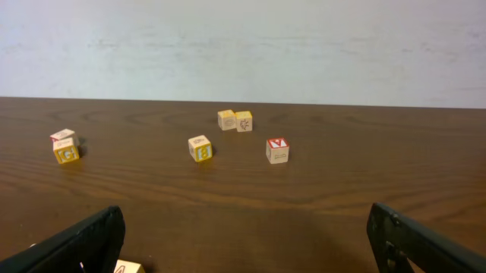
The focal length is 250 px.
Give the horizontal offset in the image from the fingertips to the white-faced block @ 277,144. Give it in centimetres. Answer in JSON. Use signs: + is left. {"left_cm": -5.5}
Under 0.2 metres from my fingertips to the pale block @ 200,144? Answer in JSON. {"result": false}
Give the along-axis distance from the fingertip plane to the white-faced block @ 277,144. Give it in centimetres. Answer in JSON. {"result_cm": 27.4}
